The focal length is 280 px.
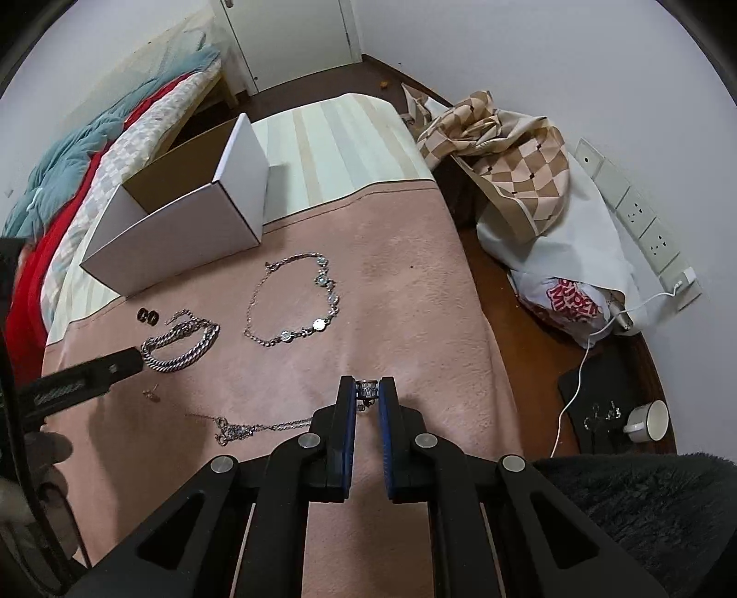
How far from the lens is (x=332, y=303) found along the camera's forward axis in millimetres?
176

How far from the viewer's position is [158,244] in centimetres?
17.6

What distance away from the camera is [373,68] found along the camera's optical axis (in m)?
1.489

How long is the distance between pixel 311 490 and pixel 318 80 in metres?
2.252

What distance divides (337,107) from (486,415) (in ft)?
1.201

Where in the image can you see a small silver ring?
(367, 391)

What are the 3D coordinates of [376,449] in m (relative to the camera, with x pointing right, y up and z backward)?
(0.005, -0.071, -0.135)

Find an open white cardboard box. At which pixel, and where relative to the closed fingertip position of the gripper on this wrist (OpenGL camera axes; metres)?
[175, 239], offset (-0.150, 0.093, -0.049)

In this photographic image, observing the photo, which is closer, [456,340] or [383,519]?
[383,519]

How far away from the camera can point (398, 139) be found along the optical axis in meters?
0.246

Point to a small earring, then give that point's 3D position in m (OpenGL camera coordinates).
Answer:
(150, 394), at (-0.169, -0.065, -0.167)

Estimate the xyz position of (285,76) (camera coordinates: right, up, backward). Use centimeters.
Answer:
(-63.6, 184.7, -157.6)

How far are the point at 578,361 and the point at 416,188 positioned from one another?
586mm

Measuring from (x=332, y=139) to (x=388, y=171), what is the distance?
0.092 metres

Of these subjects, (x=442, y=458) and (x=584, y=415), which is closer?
(x=442, y=458)

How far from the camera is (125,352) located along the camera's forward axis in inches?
5.64

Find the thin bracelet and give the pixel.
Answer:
[295, 299]

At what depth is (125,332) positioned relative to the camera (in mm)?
199

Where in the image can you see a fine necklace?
(244, 428)

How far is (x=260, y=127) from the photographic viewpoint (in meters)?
0.316

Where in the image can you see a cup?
(649, 421)

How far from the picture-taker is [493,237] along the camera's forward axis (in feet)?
1.960

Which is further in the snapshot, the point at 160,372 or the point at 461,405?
the point at 160,372
